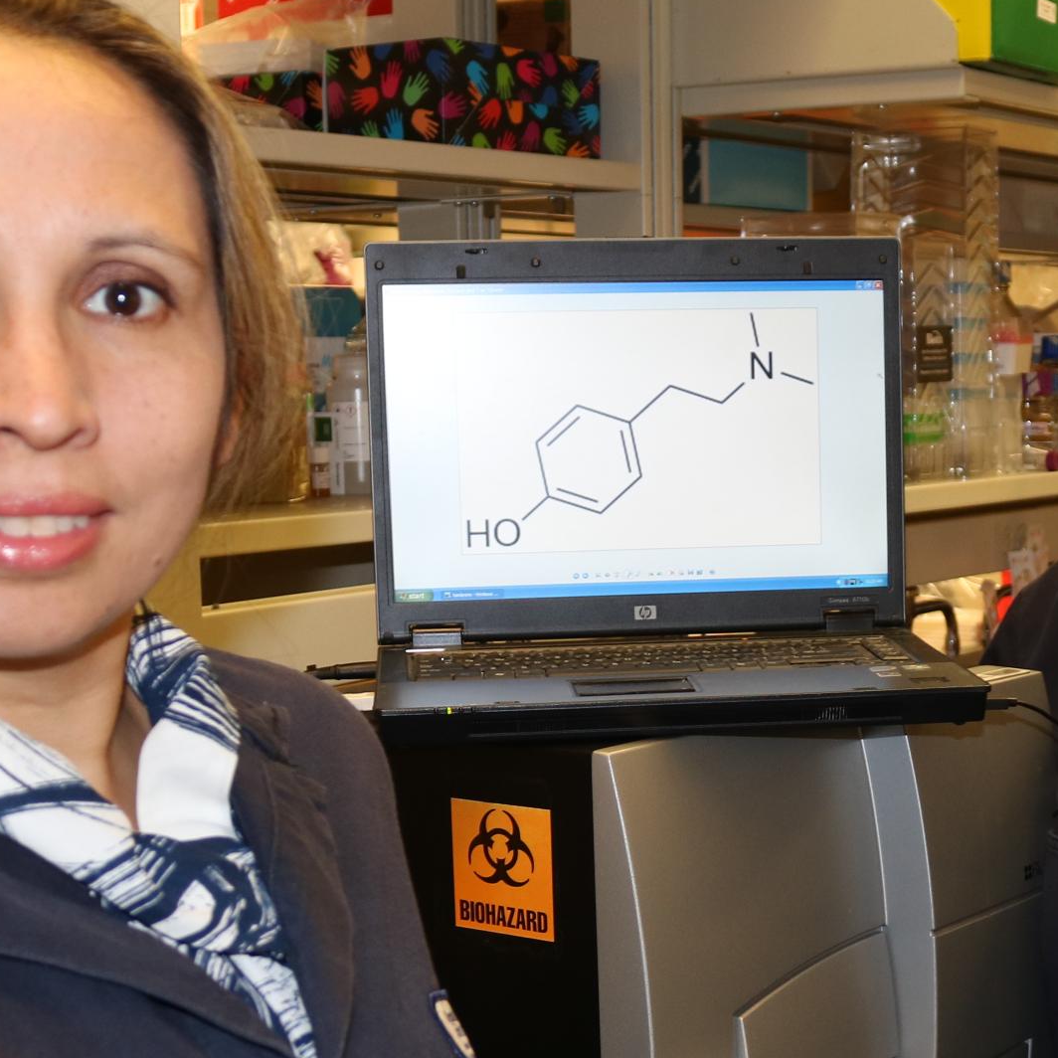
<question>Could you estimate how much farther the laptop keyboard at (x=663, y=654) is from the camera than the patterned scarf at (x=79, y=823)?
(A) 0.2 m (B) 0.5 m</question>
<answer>B</answer>
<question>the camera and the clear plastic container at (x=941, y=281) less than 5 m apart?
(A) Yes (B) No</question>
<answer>A</answer>
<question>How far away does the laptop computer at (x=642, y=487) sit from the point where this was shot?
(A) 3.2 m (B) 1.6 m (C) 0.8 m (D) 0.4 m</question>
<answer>B</answer>
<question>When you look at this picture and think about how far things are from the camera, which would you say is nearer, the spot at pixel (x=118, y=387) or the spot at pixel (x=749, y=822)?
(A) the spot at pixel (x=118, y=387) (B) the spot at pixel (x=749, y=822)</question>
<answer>A</answer>
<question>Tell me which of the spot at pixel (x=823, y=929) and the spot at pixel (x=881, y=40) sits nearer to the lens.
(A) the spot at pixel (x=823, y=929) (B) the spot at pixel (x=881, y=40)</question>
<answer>A</answer>
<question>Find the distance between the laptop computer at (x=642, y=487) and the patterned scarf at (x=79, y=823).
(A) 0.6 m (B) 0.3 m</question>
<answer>A</answer>
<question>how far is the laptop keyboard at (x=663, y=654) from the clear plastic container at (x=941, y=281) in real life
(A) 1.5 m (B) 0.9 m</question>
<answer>B</answer>
